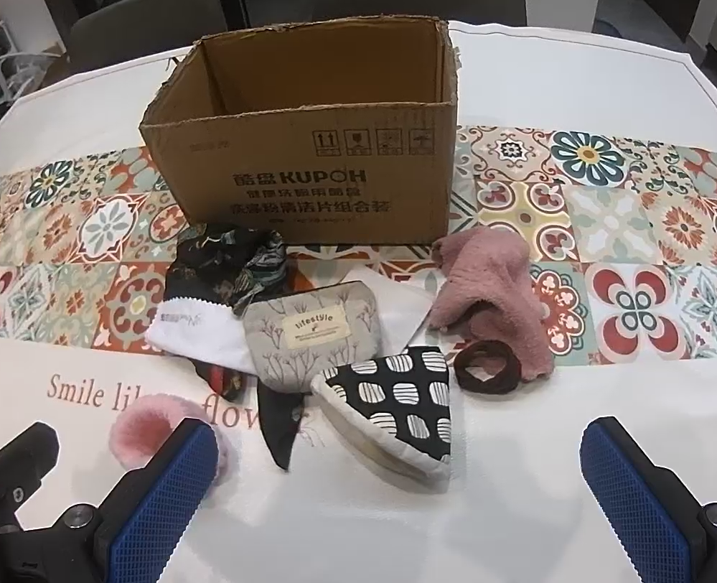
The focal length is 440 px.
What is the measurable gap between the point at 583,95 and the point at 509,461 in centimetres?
48.2

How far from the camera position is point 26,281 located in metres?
0.44

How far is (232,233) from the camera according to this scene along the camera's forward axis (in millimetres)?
351

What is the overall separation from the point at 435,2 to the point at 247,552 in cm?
80.9

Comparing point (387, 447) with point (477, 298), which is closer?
point (387, 447)

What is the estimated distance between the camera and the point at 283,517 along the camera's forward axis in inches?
11.23

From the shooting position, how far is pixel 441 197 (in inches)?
13.02

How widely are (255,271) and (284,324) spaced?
0.162 feet

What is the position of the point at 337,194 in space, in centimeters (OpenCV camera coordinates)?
(-1.7, -7.5, 33.7)

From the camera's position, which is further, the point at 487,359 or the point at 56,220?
the point at 56,220

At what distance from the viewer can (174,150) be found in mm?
304

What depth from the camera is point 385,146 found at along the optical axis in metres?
0.29

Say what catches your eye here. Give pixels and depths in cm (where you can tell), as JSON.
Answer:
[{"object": "black-and-white patterned cloth pouch", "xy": [396, 408], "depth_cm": 26.5}, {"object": "dark brown hair tie", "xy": [489, 369]}, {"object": "pink fuzzy cloth", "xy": [486, 294], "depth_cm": 29.5}]

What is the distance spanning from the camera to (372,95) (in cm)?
41.2

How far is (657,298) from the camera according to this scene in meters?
0.34

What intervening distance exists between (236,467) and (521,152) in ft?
1.36

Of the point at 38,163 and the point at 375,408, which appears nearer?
the point at 375,408

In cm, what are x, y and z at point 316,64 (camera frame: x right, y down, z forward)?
(-4.4, -21.7, 38.5)
